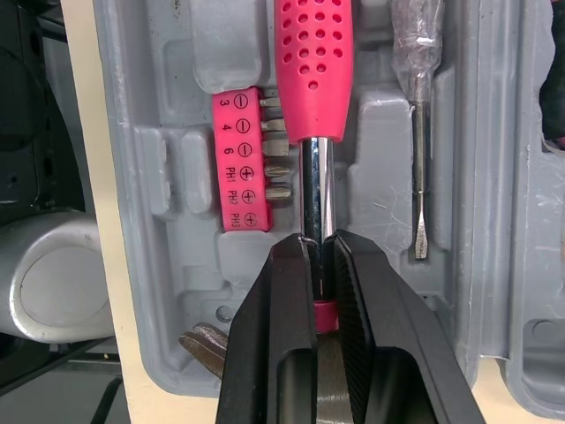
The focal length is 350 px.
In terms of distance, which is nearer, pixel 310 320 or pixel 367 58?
pixel 310 320

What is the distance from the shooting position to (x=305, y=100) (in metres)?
0.10

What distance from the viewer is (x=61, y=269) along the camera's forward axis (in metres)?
0.23

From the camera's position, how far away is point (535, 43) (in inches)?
3.87

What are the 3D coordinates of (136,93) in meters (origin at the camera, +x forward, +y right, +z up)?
(0.120, -0.051, 0.042)

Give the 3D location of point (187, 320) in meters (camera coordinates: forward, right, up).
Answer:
(0.140, -0.039, -0.043)

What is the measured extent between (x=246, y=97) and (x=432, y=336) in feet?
0.29

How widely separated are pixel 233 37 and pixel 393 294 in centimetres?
9.2

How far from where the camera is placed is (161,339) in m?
0.13

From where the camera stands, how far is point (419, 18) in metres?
0.10

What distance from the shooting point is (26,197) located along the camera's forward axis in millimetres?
228

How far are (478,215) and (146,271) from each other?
0.12 m

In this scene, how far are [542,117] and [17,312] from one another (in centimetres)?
28.3

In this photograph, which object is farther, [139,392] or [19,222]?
[19,222]

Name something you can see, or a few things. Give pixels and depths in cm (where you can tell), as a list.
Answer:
- perforated pink handle (313,62): 9.5 cm
- clear-handled tester screwdriver (415,88)

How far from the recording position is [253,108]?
0.371ft

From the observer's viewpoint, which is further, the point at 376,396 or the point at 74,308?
the point at 74,308

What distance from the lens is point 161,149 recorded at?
123 millimetres
